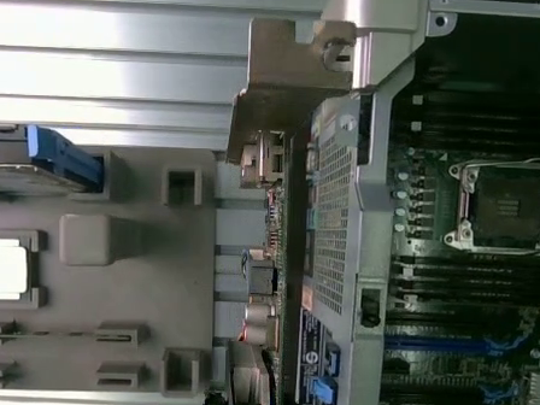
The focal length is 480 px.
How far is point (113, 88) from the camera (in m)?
0.40
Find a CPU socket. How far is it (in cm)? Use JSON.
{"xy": [509, 198], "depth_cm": 38.4}
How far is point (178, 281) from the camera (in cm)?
40.4
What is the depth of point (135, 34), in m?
0.39
